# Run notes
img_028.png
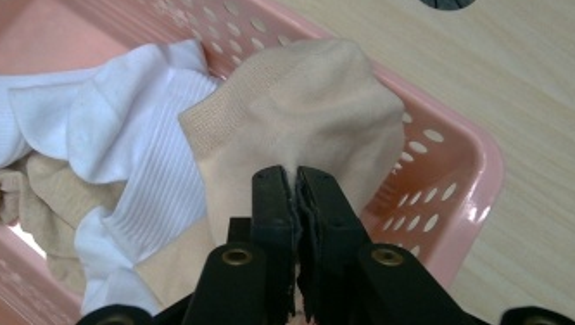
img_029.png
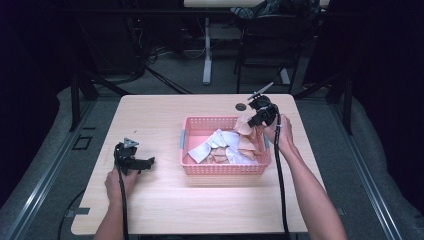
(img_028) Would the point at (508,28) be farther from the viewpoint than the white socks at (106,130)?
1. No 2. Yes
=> 2
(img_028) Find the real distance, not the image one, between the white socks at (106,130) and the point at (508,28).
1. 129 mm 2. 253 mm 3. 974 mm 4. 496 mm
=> 2
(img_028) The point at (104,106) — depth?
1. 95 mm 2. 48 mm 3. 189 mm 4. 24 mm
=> 3
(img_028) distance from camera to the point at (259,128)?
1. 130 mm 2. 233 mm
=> 1
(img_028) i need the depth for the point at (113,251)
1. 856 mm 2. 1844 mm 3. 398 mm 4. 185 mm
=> 4
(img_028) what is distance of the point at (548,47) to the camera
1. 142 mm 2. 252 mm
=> 2
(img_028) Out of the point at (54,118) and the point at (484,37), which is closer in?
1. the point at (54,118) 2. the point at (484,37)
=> 1
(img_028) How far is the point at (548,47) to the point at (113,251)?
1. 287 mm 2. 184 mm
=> 1
